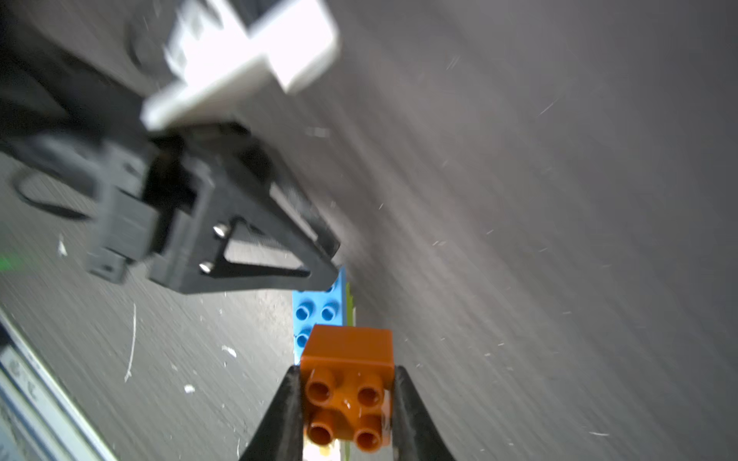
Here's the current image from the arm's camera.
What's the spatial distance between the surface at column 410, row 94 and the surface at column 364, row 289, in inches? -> About 6.3 in apart.
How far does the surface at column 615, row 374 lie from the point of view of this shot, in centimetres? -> The surface at column 615, row 374 sits about 21.3 cm away.
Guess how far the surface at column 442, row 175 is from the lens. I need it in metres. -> Looks like 0.218 m.
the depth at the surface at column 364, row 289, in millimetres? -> The depth is 232 mm.
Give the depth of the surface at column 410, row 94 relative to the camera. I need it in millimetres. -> Roughly 217 mm from the viewpoint.
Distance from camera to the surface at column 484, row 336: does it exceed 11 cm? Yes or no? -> Yes.
